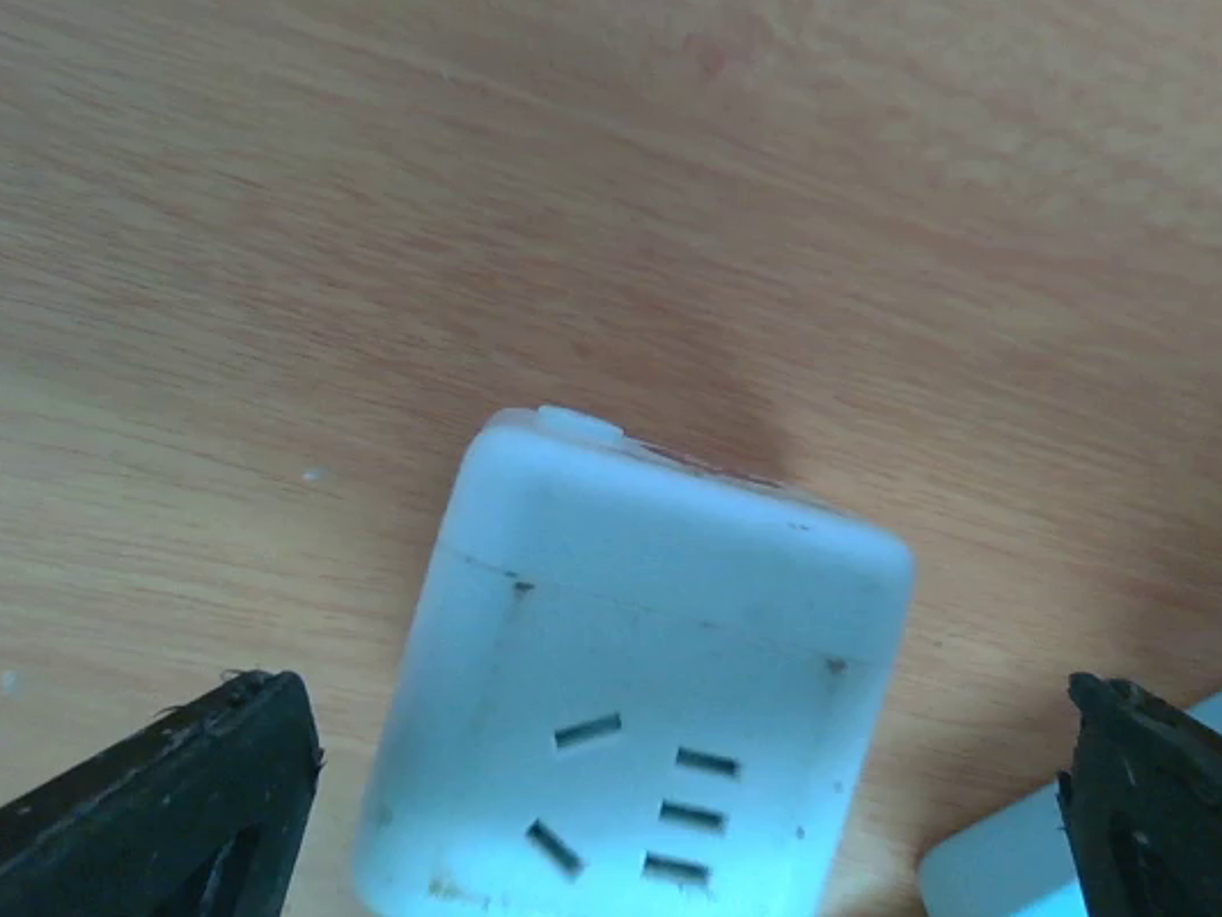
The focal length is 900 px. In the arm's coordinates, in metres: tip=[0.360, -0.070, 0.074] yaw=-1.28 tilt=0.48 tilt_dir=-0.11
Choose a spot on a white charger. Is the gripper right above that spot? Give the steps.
White charger: at (652, 647)
Spot straight below the gripper: (677, 715)
Gap right in the image ≈ -0.004 m
Gap up in the image ≈ 0.007 m
Image right, in the arm's axes = (cos(yaw), sin(yaw)) = (cos(-1.28), sin(-1.28)) = (0.287, -0.958)
Image up, in the arm's axes = (-sin(yaw), cos(yaw)) = (0.958, 0.287)
Move = gap right × image right + gap up × image up = -0.004 × (0.287, -0.958) + 0.007 × (0.958, 0.287) = (0.006, 0.006) m
New position = tip + move = (0.360, -0.070) + (0.006, 0.006) = (0.366, -0.064) m
Distance to move = √(0.006² + 0.006²) = 0.008 m
Lined up (within 0.02 m)? 0.008 < 0.02, so yes
